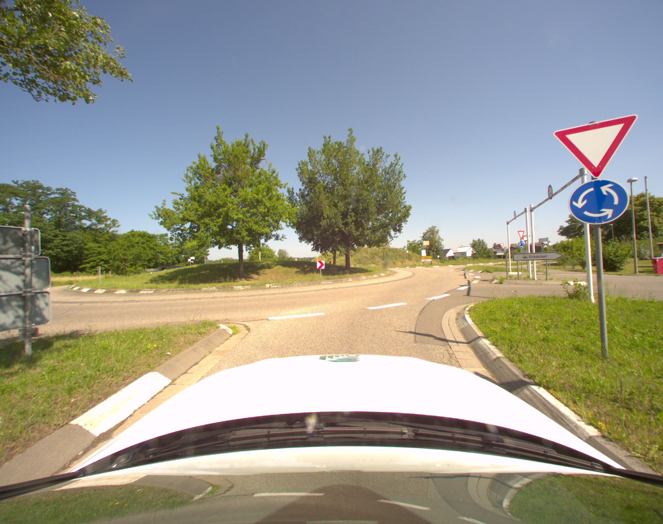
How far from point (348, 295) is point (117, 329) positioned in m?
7.17

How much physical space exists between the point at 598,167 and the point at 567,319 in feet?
10.6

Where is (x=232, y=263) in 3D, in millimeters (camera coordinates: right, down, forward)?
(-8347, 274, 20020)

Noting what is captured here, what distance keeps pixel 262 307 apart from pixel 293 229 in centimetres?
1067

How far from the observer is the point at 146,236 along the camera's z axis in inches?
1816

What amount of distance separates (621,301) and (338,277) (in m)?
11.5

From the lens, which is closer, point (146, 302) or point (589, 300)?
point (589, 300)

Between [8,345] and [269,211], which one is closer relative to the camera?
[8,345]

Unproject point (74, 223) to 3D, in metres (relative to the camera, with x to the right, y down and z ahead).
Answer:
(-71.68, -9.95, 67.92)

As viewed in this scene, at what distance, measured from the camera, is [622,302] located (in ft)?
22.8

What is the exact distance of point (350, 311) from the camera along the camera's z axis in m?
7.13

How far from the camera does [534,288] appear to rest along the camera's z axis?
10769 mm

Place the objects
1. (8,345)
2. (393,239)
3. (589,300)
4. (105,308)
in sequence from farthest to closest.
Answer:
(393,239), (105,308), (589,300), (8,345)

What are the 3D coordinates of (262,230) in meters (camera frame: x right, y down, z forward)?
(-4.20, -1.70, 14.14)

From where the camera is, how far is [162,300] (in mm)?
10245

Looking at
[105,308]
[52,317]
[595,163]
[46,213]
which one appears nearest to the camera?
[595,163]

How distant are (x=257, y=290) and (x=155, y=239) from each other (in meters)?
47.4

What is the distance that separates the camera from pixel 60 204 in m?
59.1

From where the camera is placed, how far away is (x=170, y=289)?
12.4m

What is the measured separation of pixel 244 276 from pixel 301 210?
5.97 metres

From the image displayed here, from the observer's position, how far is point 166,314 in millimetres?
7538

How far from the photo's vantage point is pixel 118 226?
2880 inches
